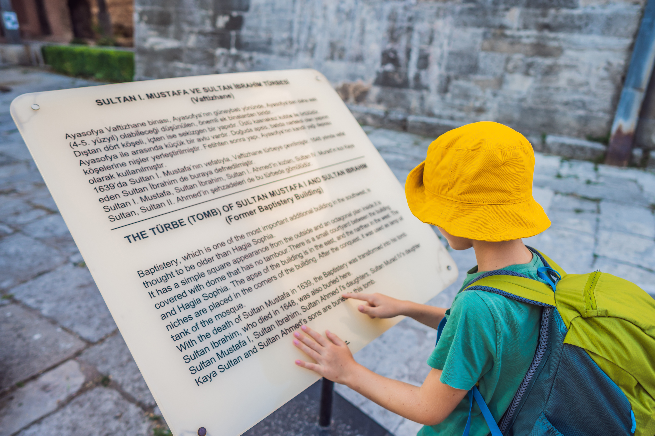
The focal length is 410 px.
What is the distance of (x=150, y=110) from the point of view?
1.25 m

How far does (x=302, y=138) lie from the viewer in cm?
155

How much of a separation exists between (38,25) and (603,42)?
19.7 meters

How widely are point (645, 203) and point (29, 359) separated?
17.0 ft

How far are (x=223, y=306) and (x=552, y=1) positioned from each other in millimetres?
5793

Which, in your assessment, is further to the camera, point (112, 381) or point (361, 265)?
point (112, 381)

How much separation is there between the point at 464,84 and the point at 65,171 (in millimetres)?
5743

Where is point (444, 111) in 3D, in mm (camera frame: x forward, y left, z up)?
(6131, -1725, 1574)

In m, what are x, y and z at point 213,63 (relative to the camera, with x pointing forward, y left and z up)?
(7.71, 2.10, 2.87)

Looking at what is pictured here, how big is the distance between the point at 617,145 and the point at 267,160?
538 centimetres

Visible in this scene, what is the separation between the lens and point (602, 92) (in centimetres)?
513

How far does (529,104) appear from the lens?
18.2 ft

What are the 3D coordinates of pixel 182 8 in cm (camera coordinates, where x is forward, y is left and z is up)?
(758, 263, 381)

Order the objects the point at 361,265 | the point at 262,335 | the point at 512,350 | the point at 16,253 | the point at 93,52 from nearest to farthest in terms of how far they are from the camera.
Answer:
the point at 512,350, the point at 262,335, the point at 361,265, the point at 16,253, the point at 93,52

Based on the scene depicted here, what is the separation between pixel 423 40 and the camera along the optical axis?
5.94 metres

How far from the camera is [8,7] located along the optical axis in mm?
11797

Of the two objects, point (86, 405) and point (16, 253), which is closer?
point (86, 405)

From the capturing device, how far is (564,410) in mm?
840

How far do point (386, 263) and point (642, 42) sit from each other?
5.20 meters

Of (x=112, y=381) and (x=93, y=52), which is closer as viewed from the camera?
(x=112, y=381)

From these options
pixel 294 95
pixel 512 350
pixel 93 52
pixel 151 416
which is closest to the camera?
pixel 512 350

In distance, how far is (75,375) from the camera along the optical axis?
2155 millimetres

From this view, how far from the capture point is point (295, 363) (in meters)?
1.11
